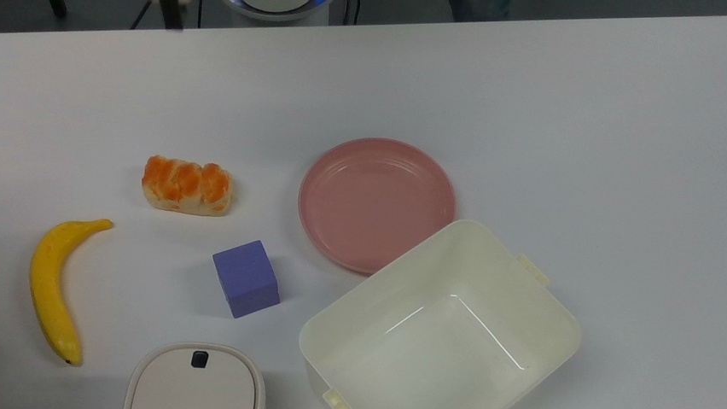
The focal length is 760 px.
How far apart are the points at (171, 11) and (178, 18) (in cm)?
0.8
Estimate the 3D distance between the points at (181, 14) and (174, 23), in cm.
1.0
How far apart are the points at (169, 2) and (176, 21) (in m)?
0.019
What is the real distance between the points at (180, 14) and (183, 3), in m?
0.011
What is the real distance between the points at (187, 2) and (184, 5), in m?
0.006
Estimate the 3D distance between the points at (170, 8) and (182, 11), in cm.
1.0
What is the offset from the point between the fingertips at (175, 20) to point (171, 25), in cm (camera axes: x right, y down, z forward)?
-0.2, 0.6, -0.5
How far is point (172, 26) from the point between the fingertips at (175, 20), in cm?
0.8
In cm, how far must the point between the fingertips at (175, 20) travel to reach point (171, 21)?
1.1
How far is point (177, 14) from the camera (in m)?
0.622
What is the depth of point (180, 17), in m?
0.629
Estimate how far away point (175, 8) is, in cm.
61.8
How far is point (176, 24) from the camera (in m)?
0.631
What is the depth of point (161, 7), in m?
0.617
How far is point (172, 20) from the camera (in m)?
0.629
